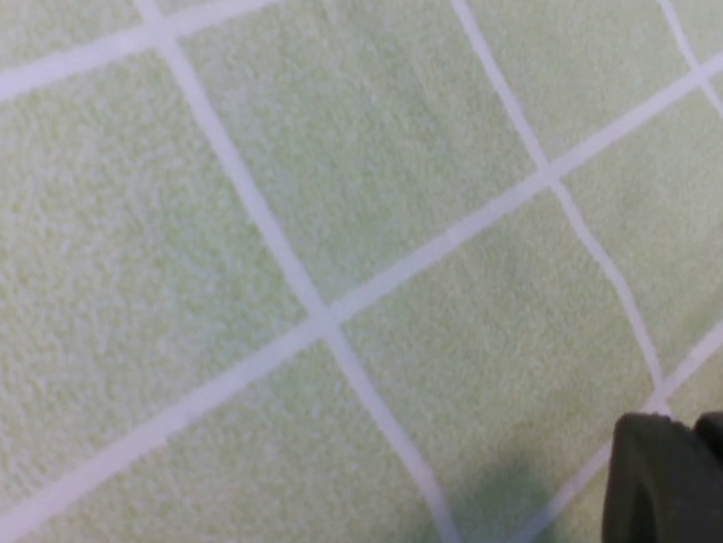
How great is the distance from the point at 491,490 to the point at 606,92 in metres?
0.069

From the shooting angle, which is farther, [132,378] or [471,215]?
[471,215]

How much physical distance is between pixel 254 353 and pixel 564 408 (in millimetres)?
49

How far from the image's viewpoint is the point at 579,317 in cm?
13.0

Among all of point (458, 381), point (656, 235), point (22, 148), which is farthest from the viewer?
point (656, 235)

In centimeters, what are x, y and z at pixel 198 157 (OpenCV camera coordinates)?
(-1.9, -1.3, 10.3)

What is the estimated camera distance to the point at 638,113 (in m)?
0.148

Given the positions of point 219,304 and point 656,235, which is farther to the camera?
point 656,235

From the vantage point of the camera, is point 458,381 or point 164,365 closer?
point 164,365

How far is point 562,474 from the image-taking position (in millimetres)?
123

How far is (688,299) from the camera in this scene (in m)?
0.145

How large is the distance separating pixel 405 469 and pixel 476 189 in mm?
42

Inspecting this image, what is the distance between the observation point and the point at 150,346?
0.311ft

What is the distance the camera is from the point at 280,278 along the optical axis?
105mm

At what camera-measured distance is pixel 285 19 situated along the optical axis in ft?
0.372

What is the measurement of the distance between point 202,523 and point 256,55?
5.7 centimetres

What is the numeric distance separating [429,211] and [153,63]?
41 mm

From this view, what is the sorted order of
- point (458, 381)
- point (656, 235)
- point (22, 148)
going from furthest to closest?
point (656, 235), point (458, 381), point (22, 148)

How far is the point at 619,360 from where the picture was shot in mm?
133

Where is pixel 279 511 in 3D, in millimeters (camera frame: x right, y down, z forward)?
(-9, 27, 98)

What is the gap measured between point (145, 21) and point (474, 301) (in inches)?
2.17

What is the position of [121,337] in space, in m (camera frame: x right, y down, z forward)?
(-0.026, 0.007, 0.093)

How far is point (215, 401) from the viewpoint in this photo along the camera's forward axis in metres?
0.097
